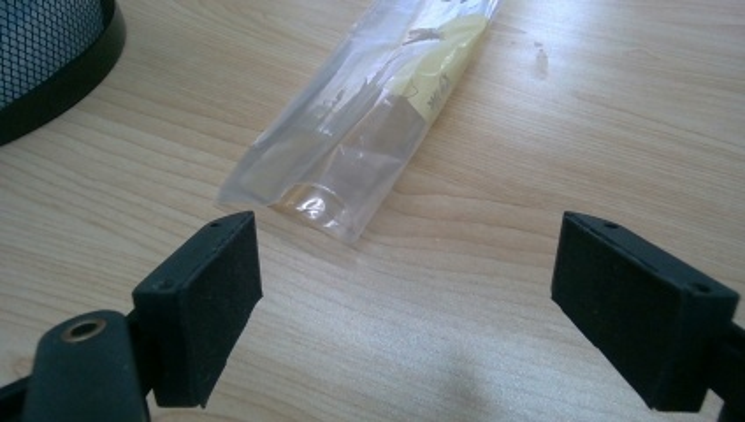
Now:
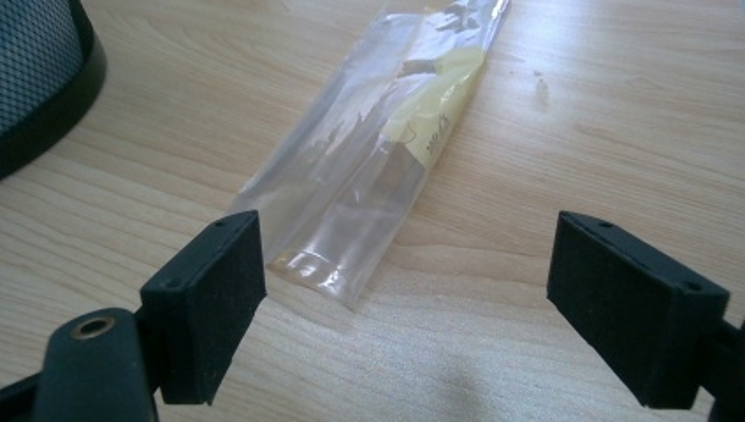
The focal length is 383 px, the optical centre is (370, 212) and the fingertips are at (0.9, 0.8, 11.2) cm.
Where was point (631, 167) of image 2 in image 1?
[623, 130]
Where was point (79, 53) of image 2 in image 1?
[100, 19]
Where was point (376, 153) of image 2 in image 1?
[380, 103]
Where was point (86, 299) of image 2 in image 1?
[112, 235]
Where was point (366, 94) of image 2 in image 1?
[372, 59]
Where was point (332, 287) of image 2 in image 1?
[337, 228]
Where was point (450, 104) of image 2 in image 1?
[451, 66]
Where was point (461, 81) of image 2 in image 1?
[462, 46]
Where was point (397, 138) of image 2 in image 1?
[401, 92]
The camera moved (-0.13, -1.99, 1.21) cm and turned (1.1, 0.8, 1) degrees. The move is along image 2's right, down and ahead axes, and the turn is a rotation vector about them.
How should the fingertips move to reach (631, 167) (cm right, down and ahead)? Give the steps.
Same point in image 1: (623, 130)
Lens distortion: small
With the camera's turn undone = (623, 130) rotated by (-1.1, -0.8, -1) degrees = (613, 134)
Parallax in y = 134 - 167 = -33 px
Pixels from centre = 134 - 212 = -78 px
Depth = (focal length × move down - pixels from centre × move ahead) / parallax = (383 × (-1.99) - (-78) × 1.21) / (-33) = (-762.17 - (-94.38)) / (-33) = -667.79 / (-33) = 20.2 cm
Right of the camera = (x - centre x) × depth / focal length = (631 - 370) × 20.2 / 383 = 13.8 cm
Down from the camera = (y - centre y) × depth / focal length = (167 - 212) × 20.2 / 383 = -2.4 cm
From the fingertips = (right, down, depth) - fingertips = (13.8, -2.4, 20.2) - (0.9, 0.8, 11.2) = (12.9, -3.2, 9.0) cm
Would closing now pinch that exact spot? no
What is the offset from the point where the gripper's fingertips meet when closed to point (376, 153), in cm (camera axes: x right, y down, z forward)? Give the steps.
Same point in image 1: (380, 103)
Lens distortion: small
With the camera's turn undone = (380, 103) rotated by (-1.1, -0.8, -1) degrees = (373, 111)
Parallax in y = 111 - 153 = -42 px
Pixels from centre = 111 - 212 = -101 px
Depth = (focal length × move down - pixels from centre × move ahead) / parallax = (383 × (-1.99) - (-101) × 1.21) / (-42) = (-762.17 - (-122.21)) / (-42) = -639.96 / (-42) = 15.2 cm
Right of the camera = (x - centre x) × depth / focal length = (376 - 370) × 15.2 / 383 = 0.2 cm
Down from the camera = (y - centre y) × depth / focal length = (153 - 212) × 15.2 / 383 = -2.3 cm
From the fingertips = (right, down, depth) - fingertips = (0.2, -2.3, 15.2) - (0.9, 0.8, 11.2) = (-0.7, -3.1, 4.0) cm
Would closing now pinch that exact spot? no
